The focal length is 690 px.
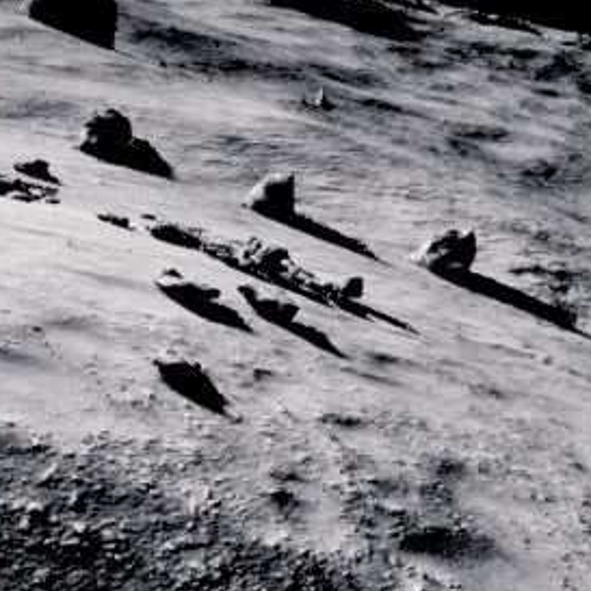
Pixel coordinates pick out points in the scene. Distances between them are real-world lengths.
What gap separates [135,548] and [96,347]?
2.91m

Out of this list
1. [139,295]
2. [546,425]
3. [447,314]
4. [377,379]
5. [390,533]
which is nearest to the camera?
[390,533]

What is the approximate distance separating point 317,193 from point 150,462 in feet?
133

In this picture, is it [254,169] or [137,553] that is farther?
[254,169]

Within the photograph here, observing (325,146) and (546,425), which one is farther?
(325,146)

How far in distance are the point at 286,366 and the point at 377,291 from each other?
50.3ft

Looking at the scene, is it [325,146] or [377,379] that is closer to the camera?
[377,379]

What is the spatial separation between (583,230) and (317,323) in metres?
53.3

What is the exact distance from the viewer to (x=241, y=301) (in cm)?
1153

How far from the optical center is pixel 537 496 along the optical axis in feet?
25.4

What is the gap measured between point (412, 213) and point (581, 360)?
842 inches

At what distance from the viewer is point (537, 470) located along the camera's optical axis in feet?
28.5

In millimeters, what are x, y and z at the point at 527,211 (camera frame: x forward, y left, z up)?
(60641, -17403, 6198)

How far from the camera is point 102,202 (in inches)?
975

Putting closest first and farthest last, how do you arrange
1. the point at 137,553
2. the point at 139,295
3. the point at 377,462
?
the point at 137,553 < the point at 377,462 < the point at 139,295

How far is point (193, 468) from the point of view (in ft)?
16.0

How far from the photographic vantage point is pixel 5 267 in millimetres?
7998

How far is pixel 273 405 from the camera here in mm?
6899

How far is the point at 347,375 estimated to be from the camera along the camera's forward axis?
9.34 metres

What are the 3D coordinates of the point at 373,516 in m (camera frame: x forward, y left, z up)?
(5.47, -0.58, -1.73)

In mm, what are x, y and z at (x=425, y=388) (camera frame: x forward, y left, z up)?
(10418, -1773, -1374)

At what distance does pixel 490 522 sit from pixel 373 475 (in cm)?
111

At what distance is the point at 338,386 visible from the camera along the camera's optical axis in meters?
8.63
